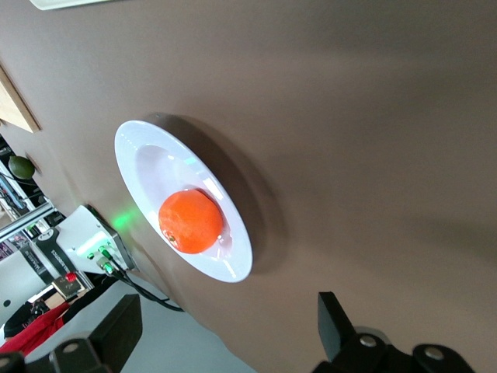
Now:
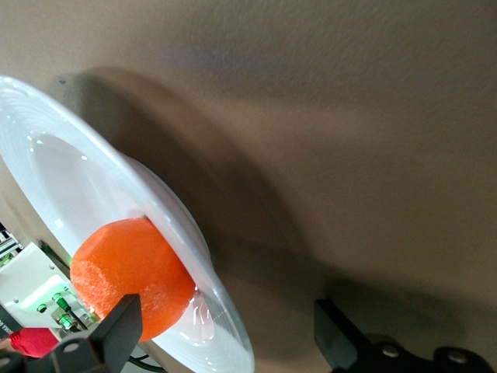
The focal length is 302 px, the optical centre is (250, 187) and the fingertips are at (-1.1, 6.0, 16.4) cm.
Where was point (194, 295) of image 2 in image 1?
[221, 233]
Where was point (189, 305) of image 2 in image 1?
[217, 239]
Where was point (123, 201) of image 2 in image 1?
[182, 180]
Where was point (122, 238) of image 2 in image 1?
[187, 198]
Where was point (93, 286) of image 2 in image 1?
[174, 222]
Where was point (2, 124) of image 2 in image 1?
[122, 142]
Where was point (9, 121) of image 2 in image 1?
[128, 142]
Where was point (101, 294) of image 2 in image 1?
[179, 226]
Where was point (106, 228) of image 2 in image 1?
[178, 194]
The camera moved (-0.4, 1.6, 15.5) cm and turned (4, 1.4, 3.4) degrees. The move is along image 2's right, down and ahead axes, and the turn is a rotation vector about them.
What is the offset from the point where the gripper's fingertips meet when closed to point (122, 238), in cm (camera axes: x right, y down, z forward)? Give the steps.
In image 1: (187, 198)
Lens distortion: small
Corrected for the turn = (187, 198) rotated by (-4, -1.4, -3.4) degrees = (180, 223)
Disparity in x = 180 - 122 = 58 px
Pixels from centre = 180 - 250 = -70 px
Depth = (focal length * move right - pixels from centre * move ahead) / disparity = (302 * (-0.4) - (-70) * 15.5) / 58 = (-120.8 - (-1085)) / 58 = 964.2 / 58 = 16.6 cm
Right of the camera = (x - centre x) * depth / focal length = (122 - 250) * 16.6 / 302 = -7.0 cm
Down from the camera = (y - centre y) * depth / focal length = (238 - 187) * 16.6 / 302 = 2.8 cm
From the fingertips = (right, down, depth) - fingertips = (-7.0, 2.8, 16.6) - (-1.1, 6.0, 16.4) = (-5.9, -3.2, 0.2) cm
Between the fingers? no
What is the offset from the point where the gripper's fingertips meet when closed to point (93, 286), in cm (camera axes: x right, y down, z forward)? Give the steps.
In image 1: (174, 222)
Lens distortion: small
Corrected for the turn = (174, 222) rotated by (-4, -1.4, -3.4) degrees = (168, 249)
Disparity in x = 168 - 93 = 75 px
Pixels from centre = 168 - 250 = -82 px
Depth = (focal length * move right - pixels from centre * move ahead) / disparity = (302 * (-0.4) - (-82) * 15.5) / 75 = (-120.8 - (-1271)) / 75 = 1150.2 / 75 = 15.3 cm
Right of the camera = (x - centre x) * depth / focal length = (93 - 250) * 15.3 / 302 = -8.0 cm
Down from the camera = (y - centre y) * depth / focal length = (286 - 187) * 15.3 / 302 = 5.0 cm
From the fingertips = (right, down, depth) - fingertips = (-8.0, 5.0, 15.3) - (-1.1, 6.0, 16.4) = (-6.9, -1.0, -1.1) cm
Between the fingers? no
